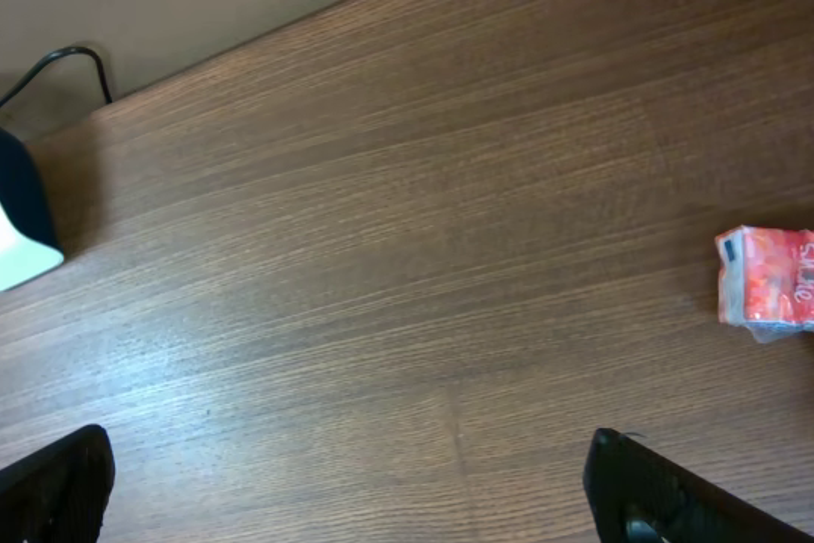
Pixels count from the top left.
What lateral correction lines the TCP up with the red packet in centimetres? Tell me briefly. 22.4 cm to the right, more or less.
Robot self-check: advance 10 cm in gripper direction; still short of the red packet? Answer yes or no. Yes
